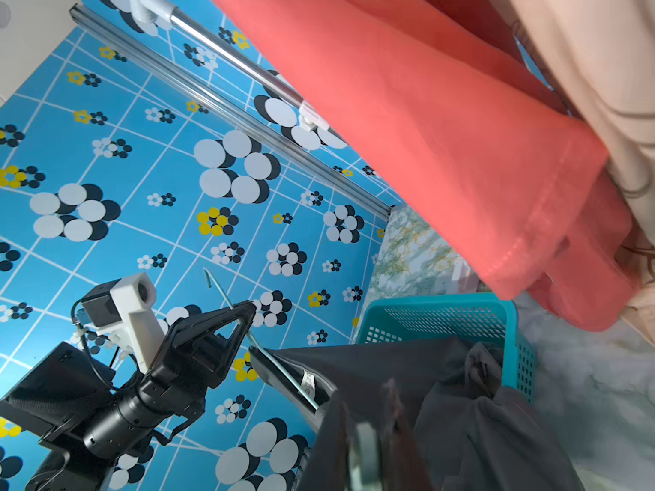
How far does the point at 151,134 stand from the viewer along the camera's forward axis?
792 mm

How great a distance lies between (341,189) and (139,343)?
762 millimetres

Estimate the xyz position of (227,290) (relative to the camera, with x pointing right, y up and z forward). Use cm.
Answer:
(-26.8, -11.3, 81.3)

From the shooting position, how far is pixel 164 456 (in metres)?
0.71

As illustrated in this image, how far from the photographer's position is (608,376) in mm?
291

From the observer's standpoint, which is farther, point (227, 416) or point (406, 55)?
point (227, 416)

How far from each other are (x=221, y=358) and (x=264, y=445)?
61.3 centimetres

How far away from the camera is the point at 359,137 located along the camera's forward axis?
0.349 feet

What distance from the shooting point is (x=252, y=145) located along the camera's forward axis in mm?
892

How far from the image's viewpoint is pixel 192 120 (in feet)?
2.74

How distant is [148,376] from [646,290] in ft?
1.67

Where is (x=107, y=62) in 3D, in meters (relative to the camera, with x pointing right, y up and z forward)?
(-0.554, 0.433, 0.775)

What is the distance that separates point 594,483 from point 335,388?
27.6 cm

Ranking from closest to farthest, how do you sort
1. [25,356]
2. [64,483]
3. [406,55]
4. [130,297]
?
1. [406,55]
2. [130,297]
3. [64,483]
4. [25,356]

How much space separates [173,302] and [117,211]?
0.24 metres

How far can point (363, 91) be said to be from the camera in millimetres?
95

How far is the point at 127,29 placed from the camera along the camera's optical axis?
0.75 meters

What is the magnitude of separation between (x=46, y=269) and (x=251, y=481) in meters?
0.68

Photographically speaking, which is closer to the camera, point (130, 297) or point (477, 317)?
point (130, 297)

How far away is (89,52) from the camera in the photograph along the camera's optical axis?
2.510ft

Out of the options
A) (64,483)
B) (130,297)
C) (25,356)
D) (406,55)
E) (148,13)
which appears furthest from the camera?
(25,356)

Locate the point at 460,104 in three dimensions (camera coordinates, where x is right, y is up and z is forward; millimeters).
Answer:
(46, 45, 95)

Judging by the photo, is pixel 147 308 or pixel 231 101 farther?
pixel 231 101
